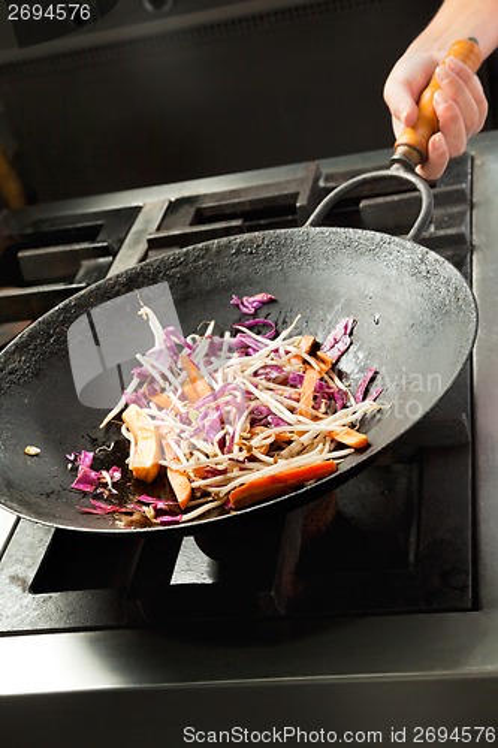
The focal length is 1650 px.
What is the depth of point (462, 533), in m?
1.020
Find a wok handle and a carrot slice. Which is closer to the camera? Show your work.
Wok handle: pixel (426, 112), depth: about 126.7 cm
Carrot slice: pixel (278, 483), depth: about 100.7 cm
Compare the depths: 100.7 < 126.7
Closer to the camera: carrot slice
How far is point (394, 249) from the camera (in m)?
1.145
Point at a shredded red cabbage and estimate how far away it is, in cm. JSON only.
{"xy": [251, 302], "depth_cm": 121.3}
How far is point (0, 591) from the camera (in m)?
1.064
